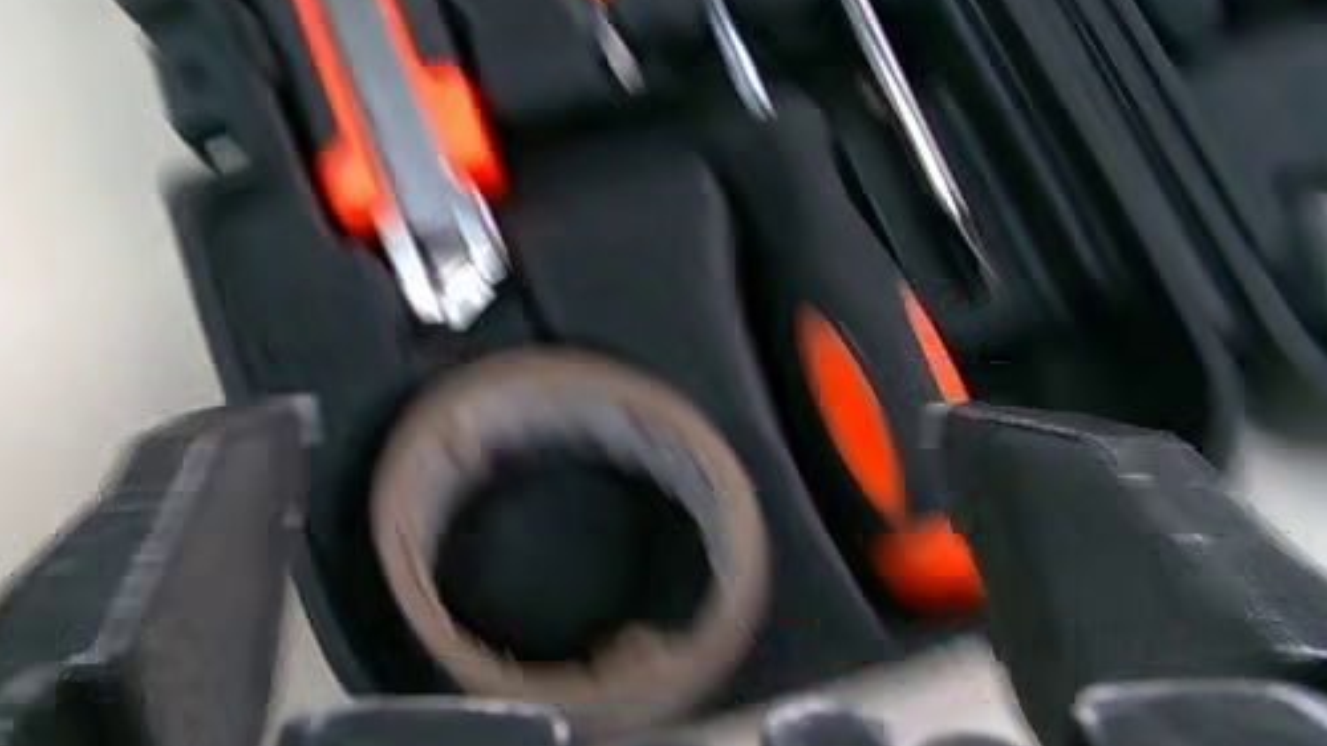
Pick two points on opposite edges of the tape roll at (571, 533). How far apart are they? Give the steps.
Actual size ≈ 5.8 cm
Edge pixels: (372, 479), (772, 588)
Size in the image = √((772 - 372)² + (588 - 479)²) = 415 px
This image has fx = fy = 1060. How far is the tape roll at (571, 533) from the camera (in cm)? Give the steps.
Distance = focal length · actual size / size in the image = 1060 · 5.8 / 415 = 14.8 cm
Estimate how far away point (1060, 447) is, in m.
0.081
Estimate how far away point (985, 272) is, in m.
0.171
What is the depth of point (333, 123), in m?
0.173
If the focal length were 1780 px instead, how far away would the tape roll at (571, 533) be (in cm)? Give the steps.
Distance = focal length · actual size / size in the image = 1780 · 5.8 / 415 = 24.9 cm
